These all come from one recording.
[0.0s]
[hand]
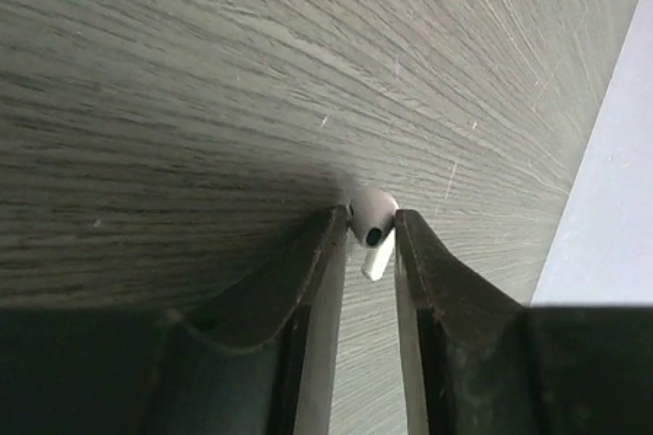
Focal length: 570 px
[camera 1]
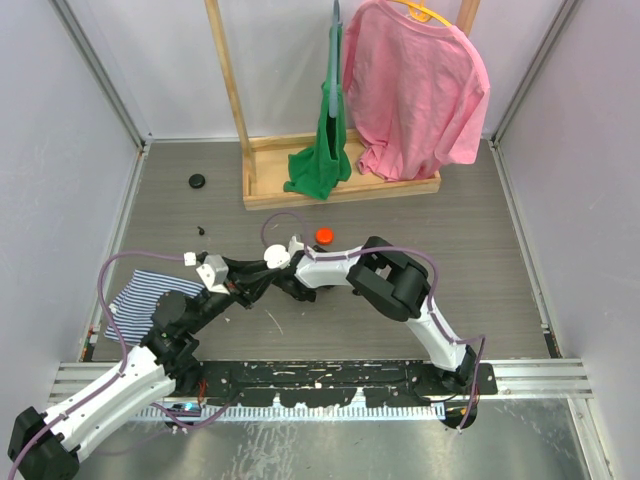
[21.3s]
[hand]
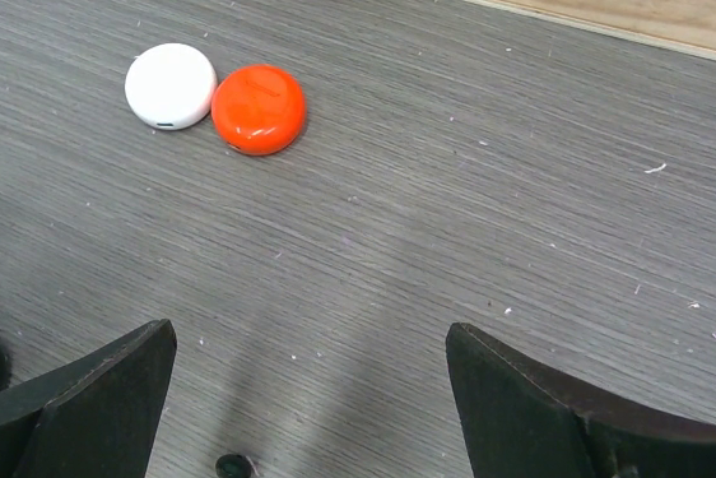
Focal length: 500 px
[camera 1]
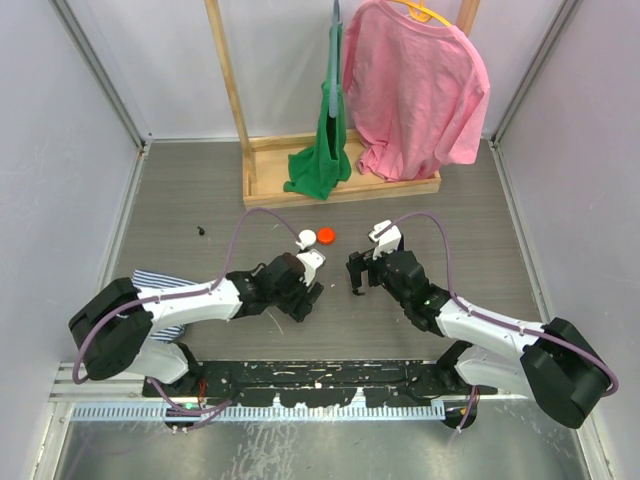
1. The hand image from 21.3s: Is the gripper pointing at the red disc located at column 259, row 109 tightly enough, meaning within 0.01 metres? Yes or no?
no
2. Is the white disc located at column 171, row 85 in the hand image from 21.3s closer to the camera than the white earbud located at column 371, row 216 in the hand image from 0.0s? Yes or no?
no
